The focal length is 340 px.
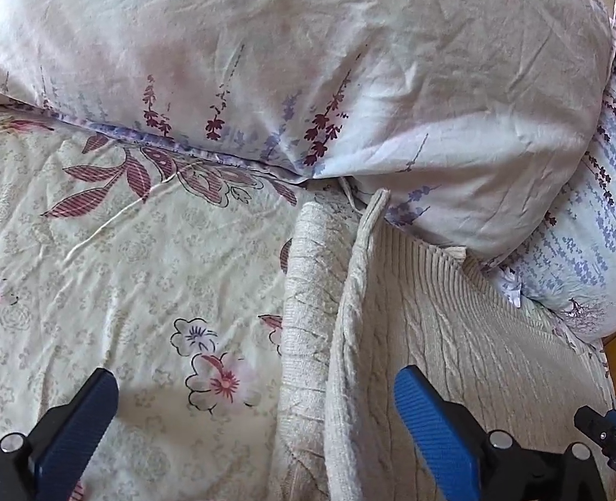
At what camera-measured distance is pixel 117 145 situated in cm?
17.7

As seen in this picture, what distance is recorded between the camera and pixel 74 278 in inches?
4.62

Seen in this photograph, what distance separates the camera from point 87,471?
0.242 feet

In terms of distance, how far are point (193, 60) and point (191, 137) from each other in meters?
0.057

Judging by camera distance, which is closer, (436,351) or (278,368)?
(278,368)

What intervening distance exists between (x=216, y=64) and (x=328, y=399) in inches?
6.36

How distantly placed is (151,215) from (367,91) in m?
0.134

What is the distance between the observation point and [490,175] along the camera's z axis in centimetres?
19.9

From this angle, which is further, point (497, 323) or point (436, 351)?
point (497, 323)

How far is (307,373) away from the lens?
0.130 metres

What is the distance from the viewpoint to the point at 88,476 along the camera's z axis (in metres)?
0.073

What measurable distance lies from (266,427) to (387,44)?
190mm

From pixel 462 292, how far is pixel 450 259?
0.090 ft

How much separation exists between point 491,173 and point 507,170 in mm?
16

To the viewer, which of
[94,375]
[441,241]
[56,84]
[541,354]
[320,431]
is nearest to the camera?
[94,375]

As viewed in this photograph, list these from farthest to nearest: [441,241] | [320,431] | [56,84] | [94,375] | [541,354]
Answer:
1. [541,354]
2. [441,241]
3. [56,84]
4. [320,431]
5. [94,375]

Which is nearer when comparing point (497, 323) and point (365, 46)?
point (365, 46)

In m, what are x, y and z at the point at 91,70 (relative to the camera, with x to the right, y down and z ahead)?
(-0.113, -0.104, 0.137)

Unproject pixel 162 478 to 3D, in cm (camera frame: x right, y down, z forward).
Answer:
(-4.7, 7.7, 8.6)

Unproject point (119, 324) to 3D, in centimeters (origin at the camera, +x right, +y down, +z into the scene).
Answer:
(-7.5, 2.9, 11.6)

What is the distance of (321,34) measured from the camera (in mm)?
145

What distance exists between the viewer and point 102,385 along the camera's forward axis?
8.5cm

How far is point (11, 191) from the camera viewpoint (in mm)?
122
